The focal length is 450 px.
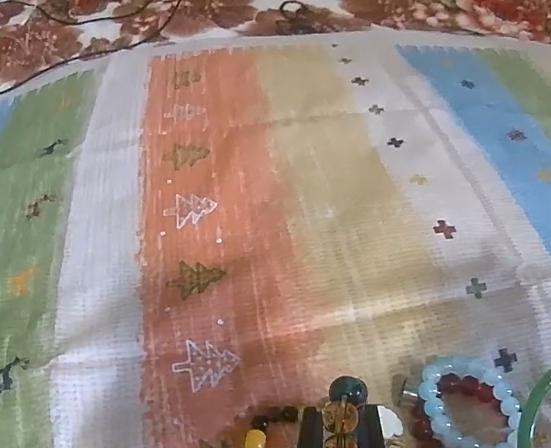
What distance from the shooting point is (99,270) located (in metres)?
0.32

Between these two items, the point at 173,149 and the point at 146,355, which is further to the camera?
the point at 173,149

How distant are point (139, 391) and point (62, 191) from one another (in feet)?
0.70

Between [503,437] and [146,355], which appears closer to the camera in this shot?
[503,437]

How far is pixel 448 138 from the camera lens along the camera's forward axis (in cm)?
42.6

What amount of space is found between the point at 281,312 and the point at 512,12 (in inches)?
28.17

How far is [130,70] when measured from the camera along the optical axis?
52.7cm

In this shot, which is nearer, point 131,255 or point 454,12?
point 131,255

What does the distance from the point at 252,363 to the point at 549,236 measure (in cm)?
26.8

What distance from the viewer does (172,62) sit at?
1.755 ft

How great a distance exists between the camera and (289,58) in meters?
0.54

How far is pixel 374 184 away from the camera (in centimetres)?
37.7

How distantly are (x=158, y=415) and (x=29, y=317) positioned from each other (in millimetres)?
132

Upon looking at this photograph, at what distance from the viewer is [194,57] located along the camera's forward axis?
541mm

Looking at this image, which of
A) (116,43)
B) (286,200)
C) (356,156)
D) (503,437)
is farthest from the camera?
(116,43)

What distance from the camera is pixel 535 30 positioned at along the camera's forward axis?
0.66 meters

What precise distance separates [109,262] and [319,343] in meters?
0.17

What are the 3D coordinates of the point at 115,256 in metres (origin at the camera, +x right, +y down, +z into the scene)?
(-0.123, 0.021, 0.332)

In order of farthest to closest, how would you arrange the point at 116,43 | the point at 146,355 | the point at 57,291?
the point at 116,43 → the point at 57,291 → the point at 146,355

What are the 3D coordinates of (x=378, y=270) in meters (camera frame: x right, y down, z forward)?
(0.074, 0.032, 0.316)

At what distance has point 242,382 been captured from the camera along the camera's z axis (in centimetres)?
26.4

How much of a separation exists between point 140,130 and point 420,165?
271 mm

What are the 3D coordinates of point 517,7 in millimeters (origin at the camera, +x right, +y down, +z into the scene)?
(414, -420, 678)
